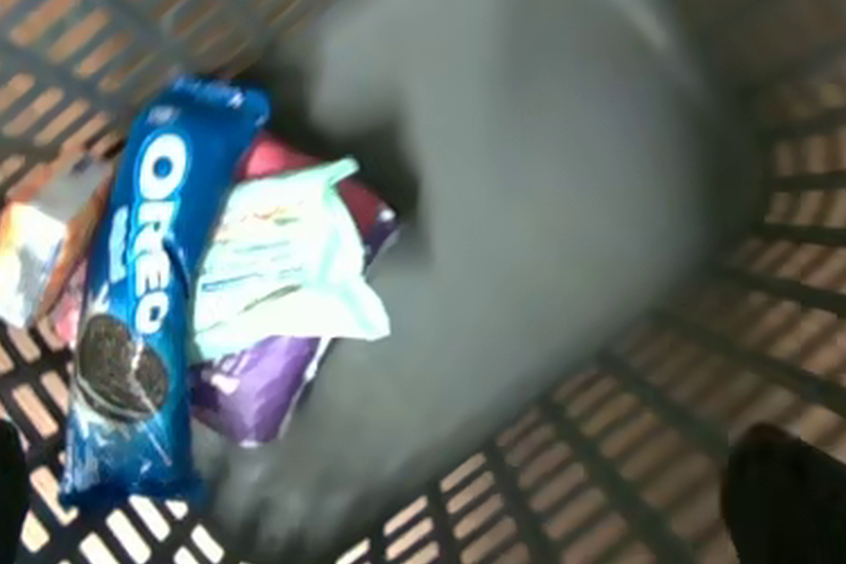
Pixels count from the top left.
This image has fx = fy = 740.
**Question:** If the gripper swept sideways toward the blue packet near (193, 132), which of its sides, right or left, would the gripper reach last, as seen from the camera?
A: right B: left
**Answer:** B

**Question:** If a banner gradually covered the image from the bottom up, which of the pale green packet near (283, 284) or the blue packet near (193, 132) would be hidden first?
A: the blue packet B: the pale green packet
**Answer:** B

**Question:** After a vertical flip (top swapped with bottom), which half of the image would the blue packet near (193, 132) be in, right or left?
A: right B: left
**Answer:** B

